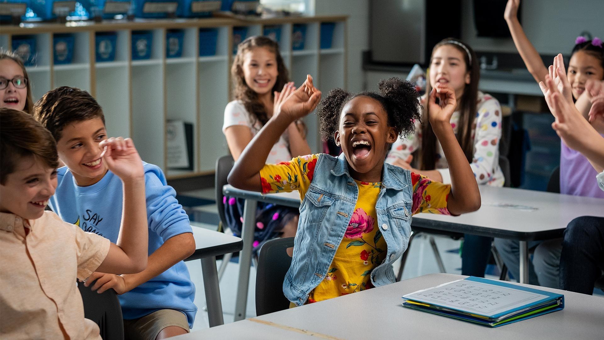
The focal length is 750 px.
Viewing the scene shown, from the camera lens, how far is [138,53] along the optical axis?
17.7ft

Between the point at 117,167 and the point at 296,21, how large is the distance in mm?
5051

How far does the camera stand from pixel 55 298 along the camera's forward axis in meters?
1.23

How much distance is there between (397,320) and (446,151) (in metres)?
0.54

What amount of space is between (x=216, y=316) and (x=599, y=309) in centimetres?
117

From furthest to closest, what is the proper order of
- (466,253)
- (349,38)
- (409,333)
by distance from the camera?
(349,38) > (466,253) > (409,333)

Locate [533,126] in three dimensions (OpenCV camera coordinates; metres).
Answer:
(1.87, -0.35, 6.05)

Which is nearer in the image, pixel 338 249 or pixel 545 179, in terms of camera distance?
pixel 338 249

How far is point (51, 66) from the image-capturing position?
4820 mm

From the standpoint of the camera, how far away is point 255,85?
3.25 m

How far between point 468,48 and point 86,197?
1.98 meters

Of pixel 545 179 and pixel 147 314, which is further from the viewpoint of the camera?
pixel 545 179

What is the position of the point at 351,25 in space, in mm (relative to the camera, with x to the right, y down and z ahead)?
(469, -1354, 7047)

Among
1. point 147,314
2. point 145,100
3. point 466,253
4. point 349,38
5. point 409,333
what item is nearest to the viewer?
point 409,333

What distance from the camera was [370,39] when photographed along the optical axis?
723 centimetres

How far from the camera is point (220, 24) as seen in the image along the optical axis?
5746 mm

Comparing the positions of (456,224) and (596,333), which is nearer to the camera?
(596,333)

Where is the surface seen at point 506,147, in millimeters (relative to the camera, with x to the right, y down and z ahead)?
(936, -105, 3432)

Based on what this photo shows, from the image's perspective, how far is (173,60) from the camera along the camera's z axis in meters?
5.56

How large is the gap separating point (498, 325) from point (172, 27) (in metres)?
4.54

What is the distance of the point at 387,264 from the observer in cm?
176

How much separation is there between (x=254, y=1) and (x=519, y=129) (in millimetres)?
2720

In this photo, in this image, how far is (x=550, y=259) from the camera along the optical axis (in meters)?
2.52
